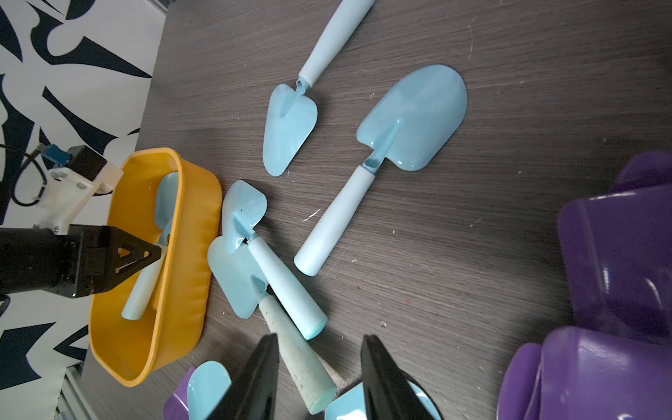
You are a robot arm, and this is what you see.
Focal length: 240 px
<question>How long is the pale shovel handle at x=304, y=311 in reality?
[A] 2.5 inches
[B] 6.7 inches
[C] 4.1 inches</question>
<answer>[C] 4.1 inches</answer>
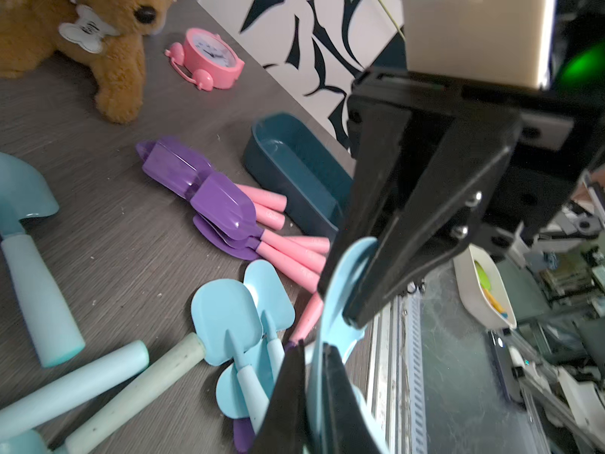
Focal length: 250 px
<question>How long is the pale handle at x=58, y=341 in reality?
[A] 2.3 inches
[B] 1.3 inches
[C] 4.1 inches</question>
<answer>[C] 4.1 inches</answer>
